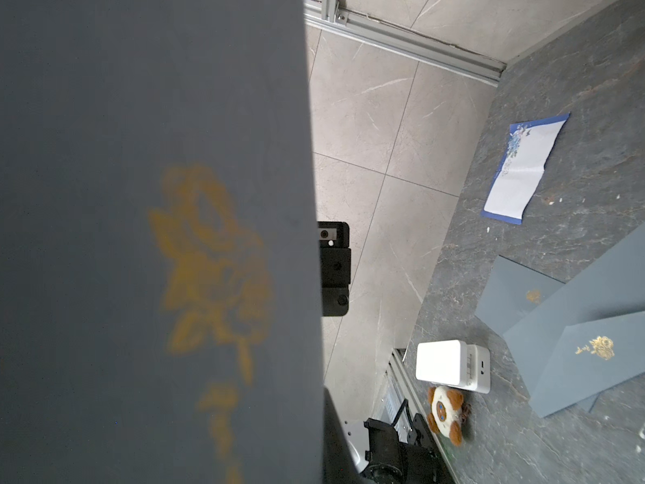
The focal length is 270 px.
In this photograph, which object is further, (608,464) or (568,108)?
(568,108)

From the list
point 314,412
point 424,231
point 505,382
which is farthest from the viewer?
point 424,231

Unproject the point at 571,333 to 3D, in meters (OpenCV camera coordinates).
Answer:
(0.279, 0.095, 0.314)

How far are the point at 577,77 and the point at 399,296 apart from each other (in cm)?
55.0

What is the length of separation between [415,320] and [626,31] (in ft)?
2.139

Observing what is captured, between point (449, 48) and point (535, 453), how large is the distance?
73.9 cm

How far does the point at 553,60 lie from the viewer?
486mm

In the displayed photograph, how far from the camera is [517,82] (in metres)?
0.564

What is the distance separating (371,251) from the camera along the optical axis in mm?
764

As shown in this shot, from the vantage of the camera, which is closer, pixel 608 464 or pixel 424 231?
pixel 608 464

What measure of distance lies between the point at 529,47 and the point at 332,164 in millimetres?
468

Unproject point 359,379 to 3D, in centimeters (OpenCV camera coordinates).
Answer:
(11.0, 38.9, 83.1)

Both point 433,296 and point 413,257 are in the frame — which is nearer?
point 433,296

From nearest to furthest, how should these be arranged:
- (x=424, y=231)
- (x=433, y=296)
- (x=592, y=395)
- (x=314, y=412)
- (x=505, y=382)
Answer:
(x=314, y=412), (x=592, y=395), (x=505, y=382), (x=433, y=296), (x=424, y=231)

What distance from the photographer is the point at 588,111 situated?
39.4cm

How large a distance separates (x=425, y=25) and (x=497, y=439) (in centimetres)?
74.4

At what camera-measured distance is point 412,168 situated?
28.63 inches

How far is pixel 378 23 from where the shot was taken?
63.9 cm

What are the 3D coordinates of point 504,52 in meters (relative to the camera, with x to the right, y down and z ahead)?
(0.404, -0.392, 0.617)

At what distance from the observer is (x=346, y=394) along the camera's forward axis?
33.09 inches

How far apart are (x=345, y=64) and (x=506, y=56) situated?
365 millimetres

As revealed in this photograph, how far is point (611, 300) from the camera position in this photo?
308 millimetres

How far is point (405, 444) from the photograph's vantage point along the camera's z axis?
51.4 centimetres
